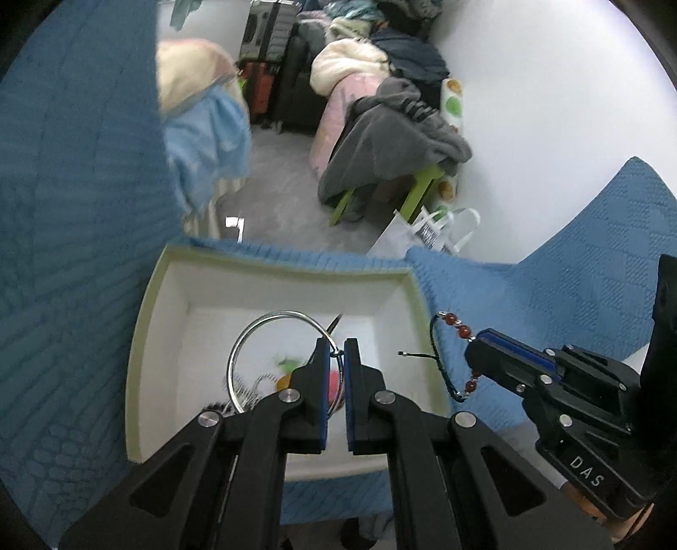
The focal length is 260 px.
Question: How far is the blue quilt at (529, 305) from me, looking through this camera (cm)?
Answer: 48.8

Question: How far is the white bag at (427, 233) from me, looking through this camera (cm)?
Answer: 68.7

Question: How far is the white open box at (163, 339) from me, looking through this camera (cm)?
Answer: 19.5

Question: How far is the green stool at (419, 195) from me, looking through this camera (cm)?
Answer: 77.4

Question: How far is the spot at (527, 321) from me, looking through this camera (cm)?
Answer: 47.5

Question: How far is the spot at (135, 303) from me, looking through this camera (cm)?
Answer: 17.5

